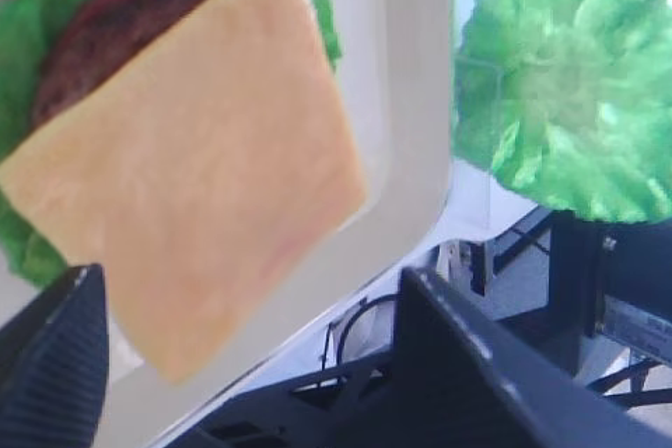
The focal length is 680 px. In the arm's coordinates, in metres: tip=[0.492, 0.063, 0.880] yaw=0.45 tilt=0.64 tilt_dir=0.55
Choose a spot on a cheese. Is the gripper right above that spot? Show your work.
Cheese: pixel (198, 160)
Where the gripper would land: (126, 208)
Error right in the image: about 0.019 m
Error up in the image: about 0.007 m
Image right, in the arm's axes = (cos(yaw), sin(yaw)) = (cos(0.45), sin(0.45)) = (0.900, 0.435)
Image up, in the arm's axes = (-sin(yaw), cos(yaw)) = (-0.435, 0.900)
Move = error right * image right + error up * image up = 0.019 * (0.900, 0.435) + 0.007 * (-0.435, 0.900) = (0.014, 0.015) m
Goal = tip + move = (0.492, 0.063) + (0.014, 0.015) = (0.506, 0.078) m
Length of the move = sqrt(0.014^2 + 0.015^2) = 0.021 m
Lined up (within 0.02 m)? 0.021 >= 0.02, so no
